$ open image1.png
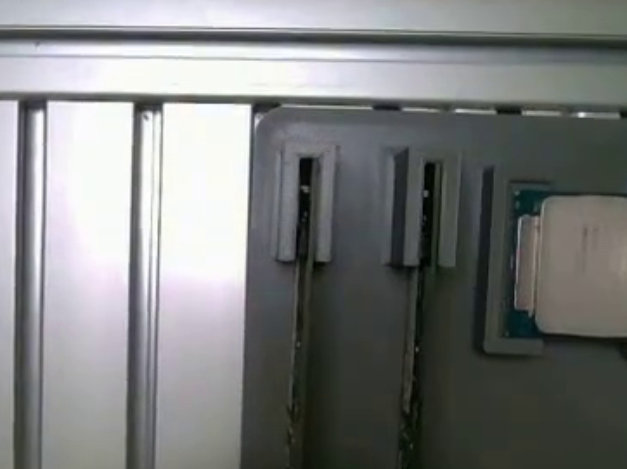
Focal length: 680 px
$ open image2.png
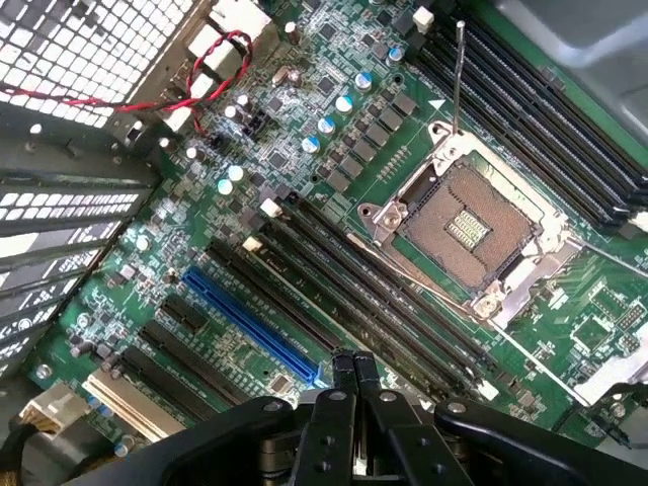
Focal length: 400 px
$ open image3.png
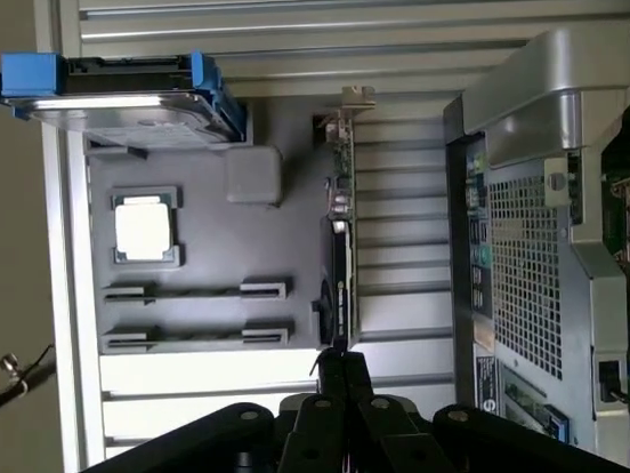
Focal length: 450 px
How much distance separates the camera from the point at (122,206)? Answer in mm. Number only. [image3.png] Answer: 350
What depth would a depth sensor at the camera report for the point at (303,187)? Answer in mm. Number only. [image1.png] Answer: 205
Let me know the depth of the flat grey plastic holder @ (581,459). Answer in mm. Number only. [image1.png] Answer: 224
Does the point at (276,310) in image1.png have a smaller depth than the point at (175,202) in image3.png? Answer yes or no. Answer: yes
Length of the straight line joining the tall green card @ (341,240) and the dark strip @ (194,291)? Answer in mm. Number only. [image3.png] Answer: 142
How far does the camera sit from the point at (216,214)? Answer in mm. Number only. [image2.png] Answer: 217
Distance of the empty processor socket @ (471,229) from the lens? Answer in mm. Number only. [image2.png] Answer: 211
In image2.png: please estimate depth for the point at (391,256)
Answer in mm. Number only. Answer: 214
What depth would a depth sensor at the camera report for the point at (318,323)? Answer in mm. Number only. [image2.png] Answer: 220
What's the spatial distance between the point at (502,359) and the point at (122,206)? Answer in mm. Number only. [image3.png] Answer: 303
